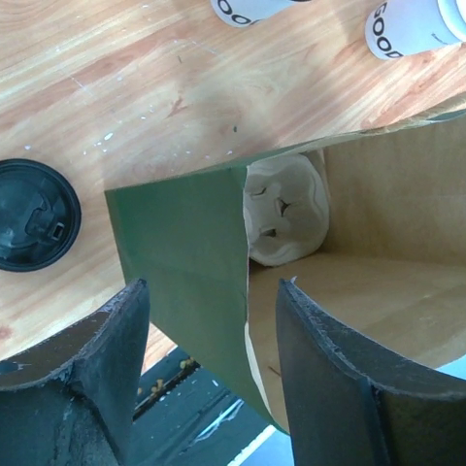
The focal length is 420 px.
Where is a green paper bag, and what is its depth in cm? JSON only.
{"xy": [447, 254], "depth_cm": 30.9}
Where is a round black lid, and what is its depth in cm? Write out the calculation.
Location: (18, 204)
Opposite edges: (19, 159), (19, 271)
Size in the image = 271 - 159 = 112 px
True size ≈ 9.1 cm
Depth = focal length × true size / size in the image = 420 × 9.1 / 112 = 34.1 cm
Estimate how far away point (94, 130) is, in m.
0.381
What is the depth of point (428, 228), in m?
0.322
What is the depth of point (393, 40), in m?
0.475
